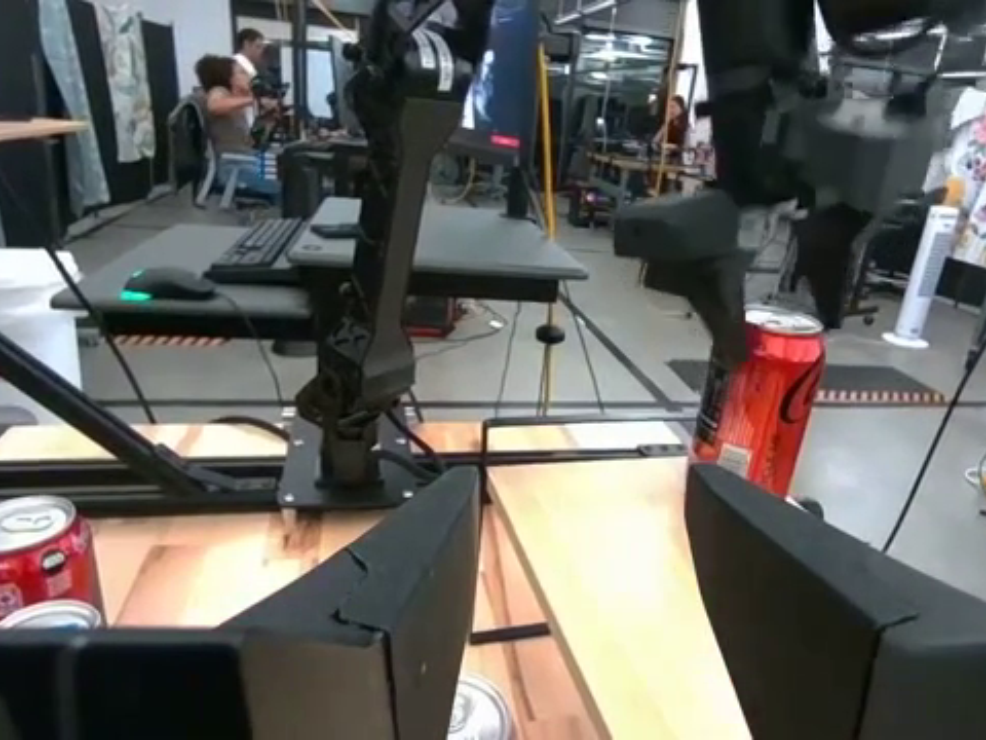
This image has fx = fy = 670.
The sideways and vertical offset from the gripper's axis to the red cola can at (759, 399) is 123 millimetres right and 94 millimetres down.
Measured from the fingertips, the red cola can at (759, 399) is 301 millimetres away.
